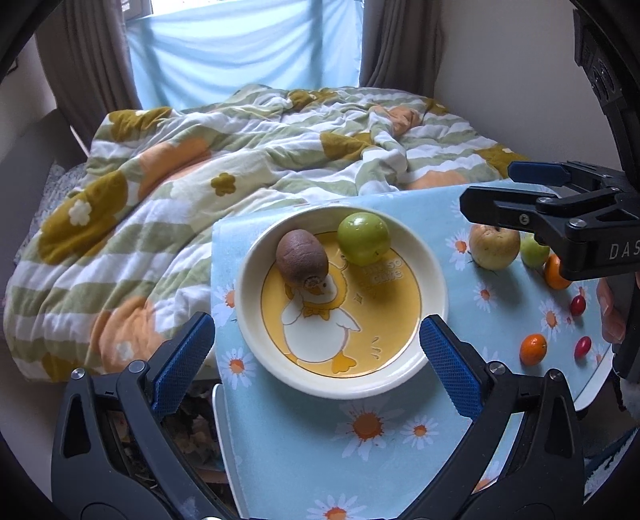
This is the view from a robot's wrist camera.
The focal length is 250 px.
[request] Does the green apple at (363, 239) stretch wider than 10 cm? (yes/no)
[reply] no
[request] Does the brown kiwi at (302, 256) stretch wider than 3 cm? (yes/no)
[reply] yes
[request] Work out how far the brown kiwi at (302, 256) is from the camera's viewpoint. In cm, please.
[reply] That's 24.1 cm.
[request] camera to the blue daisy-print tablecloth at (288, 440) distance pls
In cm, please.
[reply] The camera is 17.4 cm from the blue daisy-print tablecloth at (288, 440).
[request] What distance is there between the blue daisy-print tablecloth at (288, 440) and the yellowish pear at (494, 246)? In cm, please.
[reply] Looks like 30.7 cm.
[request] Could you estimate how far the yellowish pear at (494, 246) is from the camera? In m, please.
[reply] It's roughly 0.243 m from the lens.
